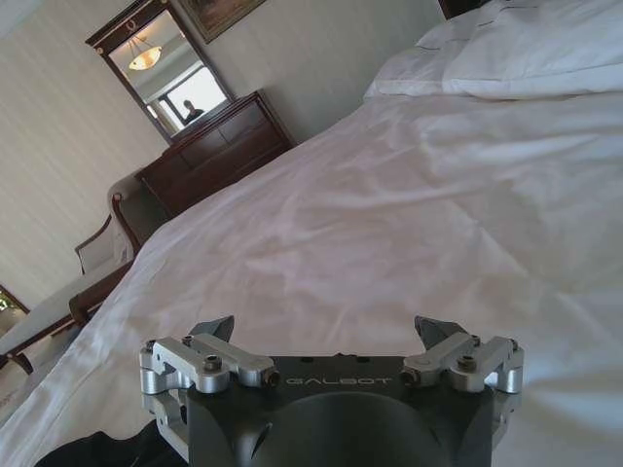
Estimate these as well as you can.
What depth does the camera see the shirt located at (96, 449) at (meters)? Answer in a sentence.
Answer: In camera coordinates, the shirt located at (96, 449) has a depth of 0.44 m.
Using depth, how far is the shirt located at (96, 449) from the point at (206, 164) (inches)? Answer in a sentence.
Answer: The distance separating the shirt located at (96, 449) and the point at (206, 164) is roughly 107 in.
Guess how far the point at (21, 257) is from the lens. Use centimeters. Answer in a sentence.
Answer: The estimated depth of the point at (21, 257) from the camera is 375 cm.
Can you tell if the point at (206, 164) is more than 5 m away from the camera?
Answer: nope
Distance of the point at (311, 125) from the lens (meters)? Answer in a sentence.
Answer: The depth of the point at (311, 125) is 3.35 m.
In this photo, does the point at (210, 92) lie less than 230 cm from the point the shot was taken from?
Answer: nope
